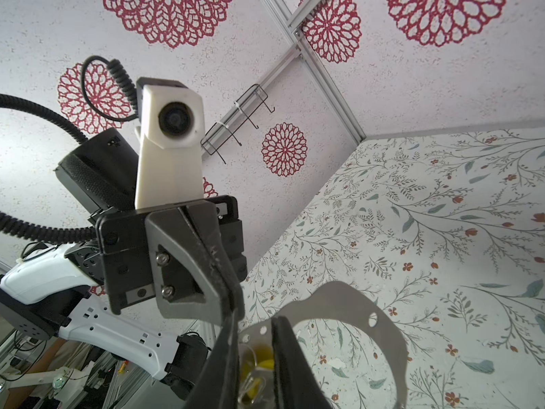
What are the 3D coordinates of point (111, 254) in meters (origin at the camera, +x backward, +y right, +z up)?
(-0.138, -0.101, -0.029)

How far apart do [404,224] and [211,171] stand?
20.80 inches

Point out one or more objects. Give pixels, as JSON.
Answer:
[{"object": "keyring", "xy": [389, 340]}, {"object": "yellow key", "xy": [263, 360]}]

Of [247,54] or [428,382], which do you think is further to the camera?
[247,54]

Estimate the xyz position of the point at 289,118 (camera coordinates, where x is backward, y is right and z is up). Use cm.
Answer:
(-76.8, 5.4, 27.3)

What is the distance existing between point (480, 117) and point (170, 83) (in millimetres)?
663

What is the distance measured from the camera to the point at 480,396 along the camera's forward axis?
10.58 inches

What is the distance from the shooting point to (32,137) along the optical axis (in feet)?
1.748

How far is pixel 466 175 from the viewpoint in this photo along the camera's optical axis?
1.500 feet

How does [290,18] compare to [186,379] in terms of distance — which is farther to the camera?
[290,18]

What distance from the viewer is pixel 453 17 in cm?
43.4

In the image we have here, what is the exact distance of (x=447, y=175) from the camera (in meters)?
0.486

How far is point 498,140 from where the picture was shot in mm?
460

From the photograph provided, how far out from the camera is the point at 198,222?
14.1 cm

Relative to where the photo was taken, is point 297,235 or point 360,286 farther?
point 297,235

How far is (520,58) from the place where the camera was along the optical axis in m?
0.415

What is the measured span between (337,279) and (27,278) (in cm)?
52.3

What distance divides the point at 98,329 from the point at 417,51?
0.819 metres
